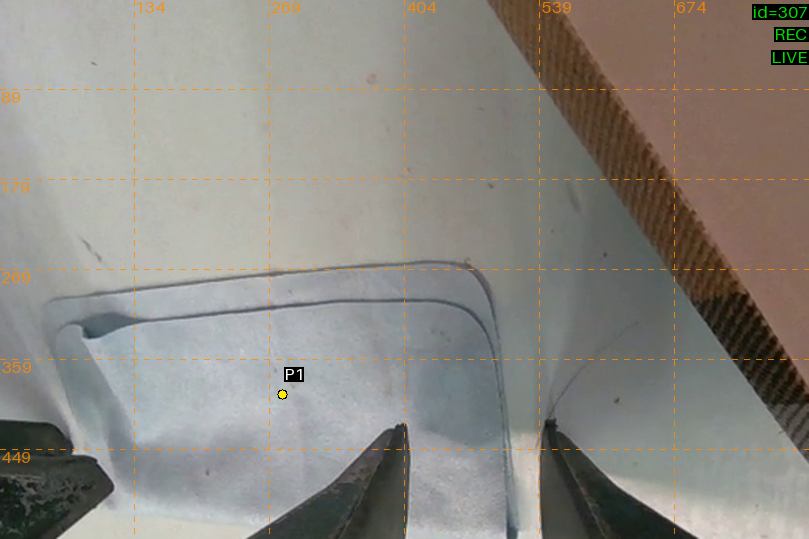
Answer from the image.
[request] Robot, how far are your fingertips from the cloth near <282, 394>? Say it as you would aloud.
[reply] Fifty-six millimetres.
